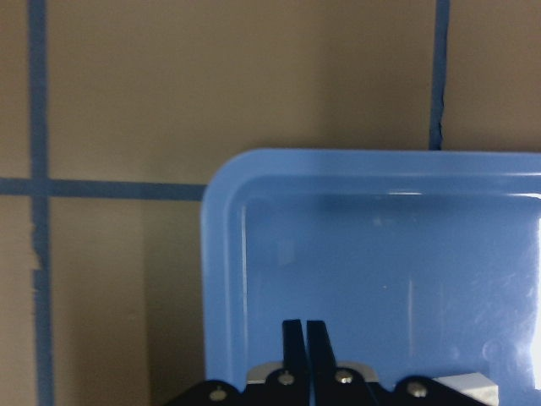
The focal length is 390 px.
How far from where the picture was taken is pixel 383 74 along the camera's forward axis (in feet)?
0.83

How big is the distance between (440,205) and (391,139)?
0.06 m

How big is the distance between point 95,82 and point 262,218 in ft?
0.42

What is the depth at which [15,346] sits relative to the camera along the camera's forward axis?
0.23 metres

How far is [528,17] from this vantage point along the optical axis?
0.27 m

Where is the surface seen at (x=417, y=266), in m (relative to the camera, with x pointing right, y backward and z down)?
(0.097, -0.263, 0.041)

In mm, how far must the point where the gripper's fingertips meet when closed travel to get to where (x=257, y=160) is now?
100

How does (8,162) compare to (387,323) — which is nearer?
(8,162)

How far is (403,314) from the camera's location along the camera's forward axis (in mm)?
264

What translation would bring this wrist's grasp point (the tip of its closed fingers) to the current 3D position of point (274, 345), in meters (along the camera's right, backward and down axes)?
(-0.011, -0.092, 0.033)

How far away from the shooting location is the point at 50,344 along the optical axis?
0.23 m

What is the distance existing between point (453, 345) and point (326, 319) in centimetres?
9.4

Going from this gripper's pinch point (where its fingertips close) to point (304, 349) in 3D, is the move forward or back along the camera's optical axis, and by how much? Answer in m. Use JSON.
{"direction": "back", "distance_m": 0.026}

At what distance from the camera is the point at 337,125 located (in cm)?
25.1

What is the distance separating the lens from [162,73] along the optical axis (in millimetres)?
233

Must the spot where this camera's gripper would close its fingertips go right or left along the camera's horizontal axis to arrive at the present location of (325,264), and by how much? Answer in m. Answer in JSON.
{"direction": "right", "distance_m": 0.021}

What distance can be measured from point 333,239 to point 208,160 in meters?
0.09

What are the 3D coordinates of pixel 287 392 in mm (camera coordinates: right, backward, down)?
(4, -107, 51)

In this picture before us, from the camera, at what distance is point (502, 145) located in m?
0.27

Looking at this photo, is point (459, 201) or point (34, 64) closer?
point (34, 64)

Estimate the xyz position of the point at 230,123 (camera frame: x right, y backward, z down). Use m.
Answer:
(-0.026, -0.241, -0.050)

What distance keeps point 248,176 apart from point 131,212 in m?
0.08

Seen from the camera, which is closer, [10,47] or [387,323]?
[10,47]

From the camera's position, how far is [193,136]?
0.24 m

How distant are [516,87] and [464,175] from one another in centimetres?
8.9
